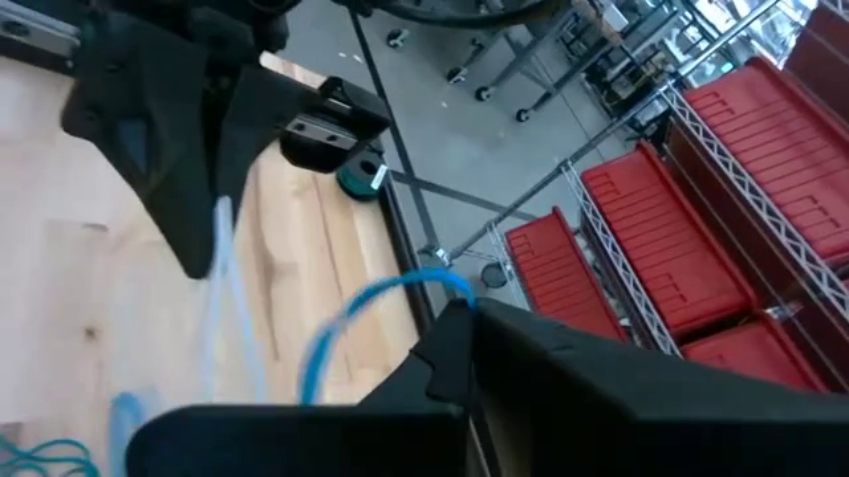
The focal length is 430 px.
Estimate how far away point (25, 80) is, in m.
0.384
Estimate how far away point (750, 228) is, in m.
1.000
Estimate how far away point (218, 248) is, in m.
0.143
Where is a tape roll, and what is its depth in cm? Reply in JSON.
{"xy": [361, 176], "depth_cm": 57.2}
